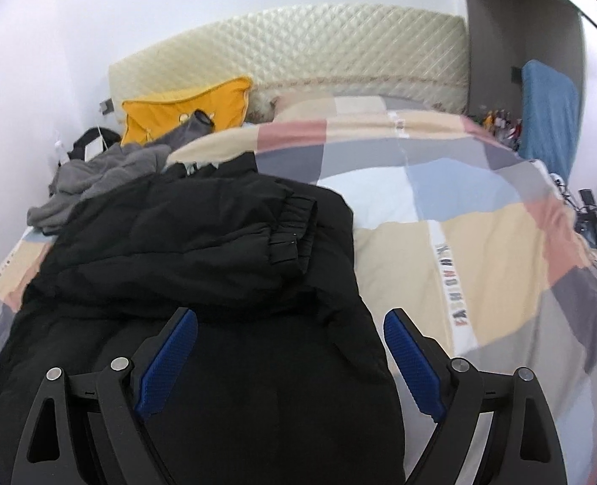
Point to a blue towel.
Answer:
(548, 110)

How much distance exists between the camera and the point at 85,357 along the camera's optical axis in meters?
0.18

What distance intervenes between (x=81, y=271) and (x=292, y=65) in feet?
3.32

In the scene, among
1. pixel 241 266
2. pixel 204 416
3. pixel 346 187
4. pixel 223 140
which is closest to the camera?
pixel 204 416

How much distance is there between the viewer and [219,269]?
8.22 inches

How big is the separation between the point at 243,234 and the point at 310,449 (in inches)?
7.43

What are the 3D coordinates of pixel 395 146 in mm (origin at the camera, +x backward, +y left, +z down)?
(-556, -231, -226)

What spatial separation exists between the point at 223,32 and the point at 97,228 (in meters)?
1.01

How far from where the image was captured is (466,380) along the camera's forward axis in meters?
0.06

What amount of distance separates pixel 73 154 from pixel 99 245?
139.9 centimetres

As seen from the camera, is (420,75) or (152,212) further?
(420,75)

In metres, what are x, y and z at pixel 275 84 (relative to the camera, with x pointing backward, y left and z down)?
(-0.917, 0.090, -0.645)

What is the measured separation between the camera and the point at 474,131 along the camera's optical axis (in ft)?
2.03

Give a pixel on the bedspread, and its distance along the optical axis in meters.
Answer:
(481, 253), 0.312 meters

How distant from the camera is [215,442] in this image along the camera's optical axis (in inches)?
5.45

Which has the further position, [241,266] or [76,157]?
[76,157]

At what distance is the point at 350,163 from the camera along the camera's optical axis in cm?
52.7

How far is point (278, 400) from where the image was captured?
0.580 ft

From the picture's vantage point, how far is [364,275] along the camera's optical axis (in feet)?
1.05
